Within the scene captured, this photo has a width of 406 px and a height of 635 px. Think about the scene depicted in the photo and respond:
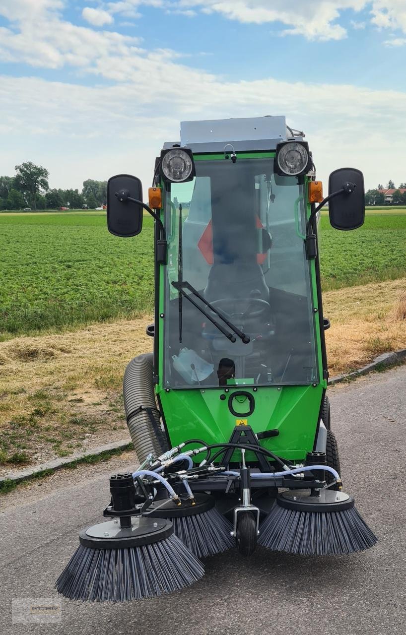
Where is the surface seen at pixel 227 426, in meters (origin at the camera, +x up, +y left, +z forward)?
(-0.69, -0.15, 4.20)

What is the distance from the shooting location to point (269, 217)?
14.3ft

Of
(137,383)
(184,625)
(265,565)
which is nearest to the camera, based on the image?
(184,625)

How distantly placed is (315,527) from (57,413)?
4402 mm

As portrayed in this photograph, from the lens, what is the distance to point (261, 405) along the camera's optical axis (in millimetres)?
4234

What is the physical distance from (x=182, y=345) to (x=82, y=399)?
394 centimetres

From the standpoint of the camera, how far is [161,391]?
14.1 ft

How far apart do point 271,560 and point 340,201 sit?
2.19m

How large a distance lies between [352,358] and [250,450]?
6352 millimetres

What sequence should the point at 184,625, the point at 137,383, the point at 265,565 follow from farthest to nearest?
the point at 137,383 → the point at 265,565 → the point at 184,625

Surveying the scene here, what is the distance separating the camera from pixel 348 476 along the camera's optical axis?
5449mm

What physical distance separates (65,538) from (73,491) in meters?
0.96

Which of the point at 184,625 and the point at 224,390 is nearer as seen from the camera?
the point at 184,625

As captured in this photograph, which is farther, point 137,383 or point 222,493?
point 137,383

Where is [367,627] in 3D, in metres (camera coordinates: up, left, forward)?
(-1.45, -0.77, 3.14)

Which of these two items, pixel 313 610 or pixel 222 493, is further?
pixel 222 493

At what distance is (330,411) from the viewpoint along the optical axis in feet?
25.1

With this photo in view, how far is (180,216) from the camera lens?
14.4 ft

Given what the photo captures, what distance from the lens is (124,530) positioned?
3.26m

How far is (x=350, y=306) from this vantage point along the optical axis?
16141mm

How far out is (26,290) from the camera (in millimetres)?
19484

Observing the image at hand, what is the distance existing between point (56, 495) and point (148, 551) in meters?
2.31

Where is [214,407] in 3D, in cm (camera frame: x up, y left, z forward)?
(-57, -7, 424)
